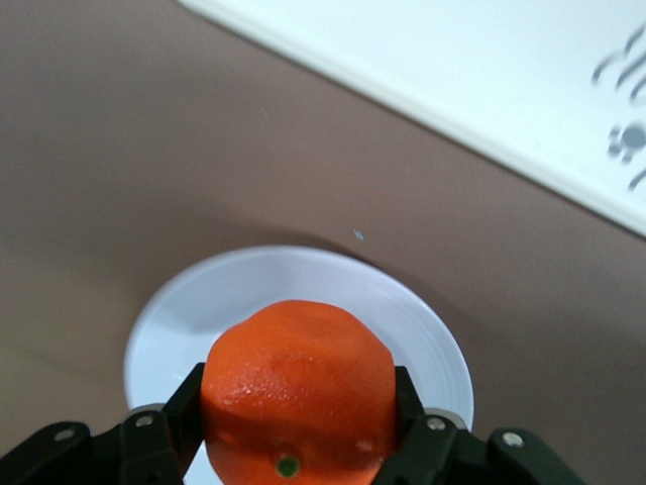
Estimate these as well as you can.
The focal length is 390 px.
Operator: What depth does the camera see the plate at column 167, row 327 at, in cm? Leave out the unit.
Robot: 23.7
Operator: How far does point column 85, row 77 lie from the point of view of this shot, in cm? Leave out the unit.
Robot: 22.2
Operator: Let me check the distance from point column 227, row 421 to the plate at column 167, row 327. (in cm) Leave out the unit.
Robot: 12.2
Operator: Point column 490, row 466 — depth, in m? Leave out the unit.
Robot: 0.101
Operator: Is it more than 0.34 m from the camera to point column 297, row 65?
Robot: no
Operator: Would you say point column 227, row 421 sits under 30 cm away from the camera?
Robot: yes
